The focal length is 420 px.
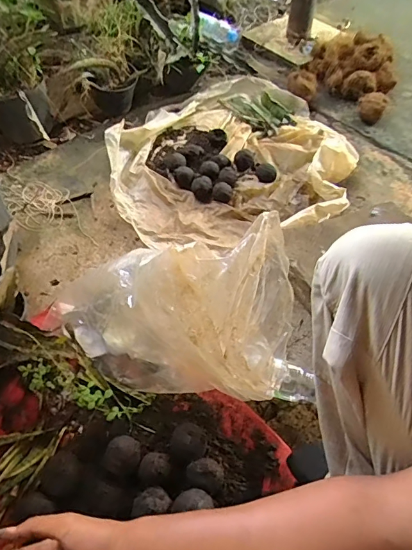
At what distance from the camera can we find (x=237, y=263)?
558 mm

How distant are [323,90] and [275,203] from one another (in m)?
0.530

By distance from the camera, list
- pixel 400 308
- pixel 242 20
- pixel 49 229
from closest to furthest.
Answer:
pixel 400 308 < pixel 49 229 < pixel 242 20

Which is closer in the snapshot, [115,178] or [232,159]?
[115,178]

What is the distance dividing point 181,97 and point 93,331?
0.916 metres

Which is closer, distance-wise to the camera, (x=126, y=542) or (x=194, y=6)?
(x=126, y=542)

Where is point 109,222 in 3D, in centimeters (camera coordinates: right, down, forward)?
(-23.3, -12.6, 101.6)

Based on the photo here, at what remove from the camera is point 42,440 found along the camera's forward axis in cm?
69.4

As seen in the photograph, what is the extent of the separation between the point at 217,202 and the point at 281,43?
2.590ft

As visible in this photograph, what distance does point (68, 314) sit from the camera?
798 mm

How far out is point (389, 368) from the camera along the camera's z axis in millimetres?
365

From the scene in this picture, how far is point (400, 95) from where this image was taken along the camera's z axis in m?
1.319

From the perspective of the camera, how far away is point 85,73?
1.222 metres

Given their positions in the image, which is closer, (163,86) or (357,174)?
(357,174)

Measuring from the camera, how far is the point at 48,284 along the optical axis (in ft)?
2.983

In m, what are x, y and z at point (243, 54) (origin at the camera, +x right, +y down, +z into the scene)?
(0.138, -0.806, 1.561)

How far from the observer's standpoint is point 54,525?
1.186 feet

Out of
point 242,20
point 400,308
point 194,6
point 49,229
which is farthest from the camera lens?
point 242,20

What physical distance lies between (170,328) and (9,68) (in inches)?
36.75

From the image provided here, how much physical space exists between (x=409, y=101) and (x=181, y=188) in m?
0.792

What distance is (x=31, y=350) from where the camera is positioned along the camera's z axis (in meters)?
0.707

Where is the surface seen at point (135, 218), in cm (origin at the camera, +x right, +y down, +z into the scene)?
(-17.0, -13.5, 101.7)

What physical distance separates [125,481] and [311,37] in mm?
1510
